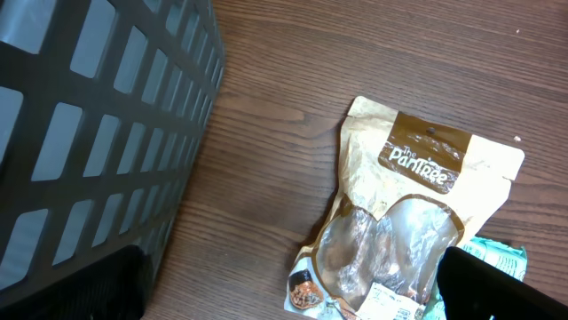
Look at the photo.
A puck slides from the snack pouch near column 508, row 258 horizontally toward the left border of the image. Will it go over the image's central vertical line?
A) no B) yes
Answer: B
If the image were mirrored left to right before planning, on which side, left or right, would the brown Pantree snack bag near column 427, row 174 appear?
A) left B) right
Answer: A
If air were blown at the brown Pantree snack bag near column 427, row 174 from the outside inward toward the photo's middle, which way would the brown Pantree snack bag near column 427, row 174 be pushed, right or left?
A) right B) left
Answer: B
To put the snack pouch near column 508, row 258 dead centre, is aiming the camera a bit more to the right the correct fix?
A) no B) yes
Answer: B
